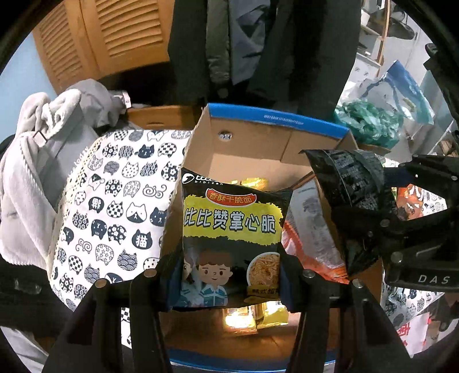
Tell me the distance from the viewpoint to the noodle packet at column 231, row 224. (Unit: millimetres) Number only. 98
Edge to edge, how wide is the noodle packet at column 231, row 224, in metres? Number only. 0.055
